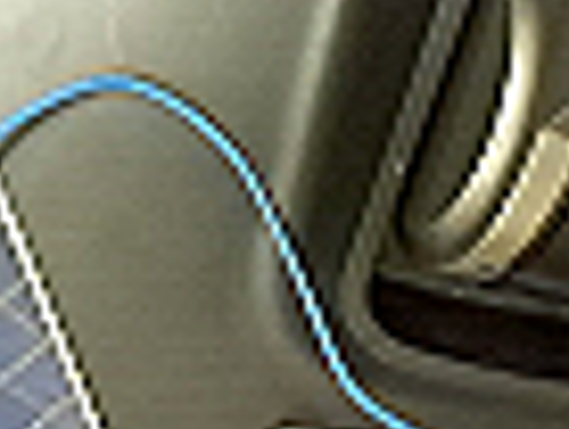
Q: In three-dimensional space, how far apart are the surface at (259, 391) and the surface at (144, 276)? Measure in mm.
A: 72 mm
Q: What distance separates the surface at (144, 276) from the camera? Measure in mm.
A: 303 mm
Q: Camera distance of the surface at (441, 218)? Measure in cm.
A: 25.5 cm
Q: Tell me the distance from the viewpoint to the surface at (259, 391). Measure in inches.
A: 12.7 in
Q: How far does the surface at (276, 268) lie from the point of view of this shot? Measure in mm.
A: 311 mm
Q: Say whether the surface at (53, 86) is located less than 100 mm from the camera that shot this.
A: no
